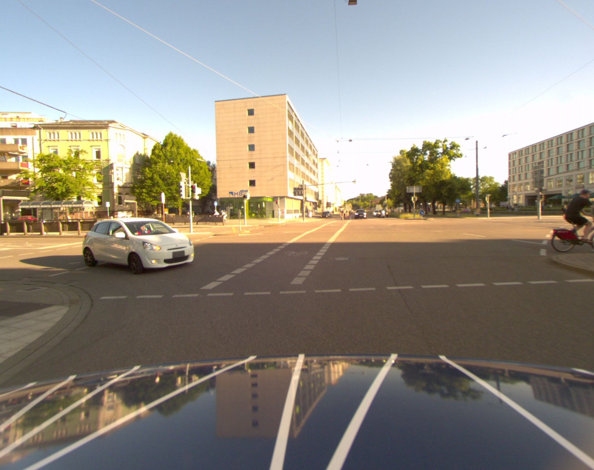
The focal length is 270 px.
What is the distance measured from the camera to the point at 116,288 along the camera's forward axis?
668 cm

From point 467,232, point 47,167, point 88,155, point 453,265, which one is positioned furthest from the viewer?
point 88,155

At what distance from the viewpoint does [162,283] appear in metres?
7.01

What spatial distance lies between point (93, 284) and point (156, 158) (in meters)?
43.6

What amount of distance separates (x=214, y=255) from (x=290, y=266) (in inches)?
144

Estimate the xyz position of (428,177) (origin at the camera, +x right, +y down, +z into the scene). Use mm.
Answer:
(26449, -11528, 53510)

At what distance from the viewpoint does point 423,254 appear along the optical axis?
30.7 feet

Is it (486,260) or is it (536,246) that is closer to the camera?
(486,260)

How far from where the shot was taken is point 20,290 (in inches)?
263

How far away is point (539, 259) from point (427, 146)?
56415mm

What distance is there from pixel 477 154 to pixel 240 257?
4725 cm

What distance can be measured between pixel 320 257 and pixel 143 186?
4275 centimetres

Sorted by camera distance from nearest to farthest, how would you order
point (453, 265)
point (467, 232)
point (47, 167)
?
point (453, 265) → point (467, 232) → point (47, 167)

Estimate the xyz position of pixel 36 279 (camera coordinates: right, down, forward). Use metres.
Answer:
(-7.12, 1.21, 7.78)

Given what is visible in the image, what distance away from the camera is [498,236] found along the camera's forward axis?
1326 centimetres

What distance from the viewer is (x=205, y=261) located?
9.56 meters

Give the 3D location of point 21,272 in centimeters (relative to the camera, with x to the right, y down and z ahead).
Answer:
(-851, 115, 877)

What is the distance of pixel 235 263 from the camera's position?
9097 millimetres

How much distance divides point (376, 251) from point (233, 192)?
40.7 metres

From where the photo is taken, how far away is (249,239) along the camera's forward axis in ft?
50.4

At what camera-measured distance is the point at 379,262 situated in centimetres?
836

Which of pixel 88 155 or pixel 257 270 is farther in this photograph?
pixel 88 155

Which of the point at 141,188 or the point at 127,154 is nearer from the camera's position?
the point at 141,188
